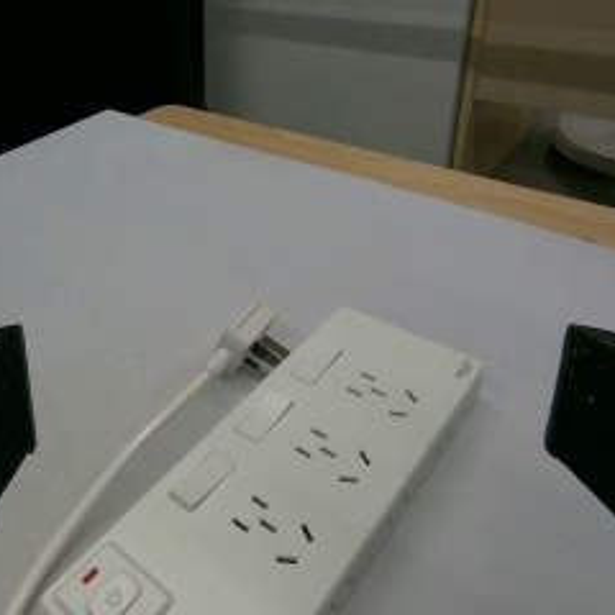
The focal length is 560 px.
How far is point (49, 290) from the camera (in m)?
0.40
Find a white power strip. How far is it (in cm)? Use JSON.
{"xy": [260, 529], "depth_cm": 21.9}
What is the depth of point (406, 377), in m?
0.27
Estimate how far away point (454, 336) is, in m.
0.33
